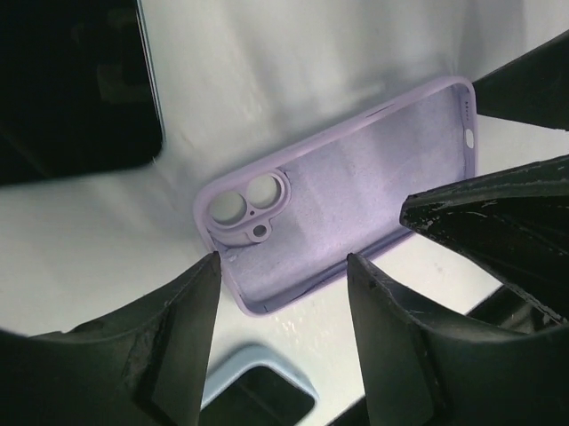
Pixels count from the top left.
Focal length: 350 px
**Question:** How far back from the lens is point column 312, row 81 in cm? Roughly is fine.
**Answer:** 14

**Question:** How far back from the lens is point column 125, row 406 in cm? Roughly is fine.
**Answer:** 7

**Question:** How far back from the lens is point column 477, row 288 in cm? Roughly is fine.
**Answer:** 26

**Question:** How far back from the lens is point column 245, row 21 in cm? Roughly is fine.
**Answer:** 13

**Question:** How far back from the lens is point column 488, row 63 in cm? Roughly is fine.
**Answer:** 18

